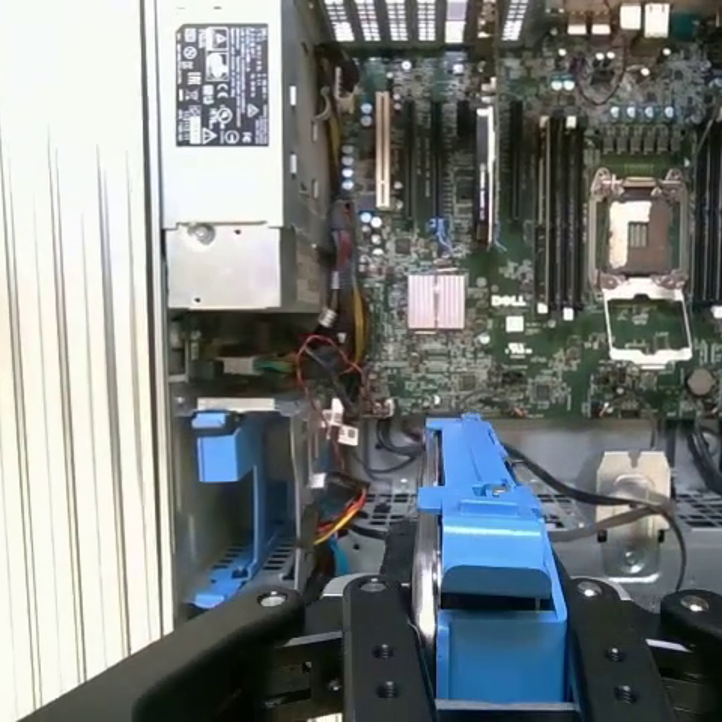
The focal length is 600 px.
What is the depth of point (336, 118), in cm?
45.0
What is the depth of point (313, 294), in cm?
40.9
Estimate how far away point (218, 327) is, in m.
0.38
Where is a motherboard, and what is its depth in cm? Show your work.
Pixel: (555, 196)
Edges: (549, 33), (549, 415)
Apparent size = 415 − 33 = 382 px
Real size ≈ 29.5 cm
Distance = focal length × real size ÷ apparent size = 600 × 29.5 ÷ 382 = 46.3 cm
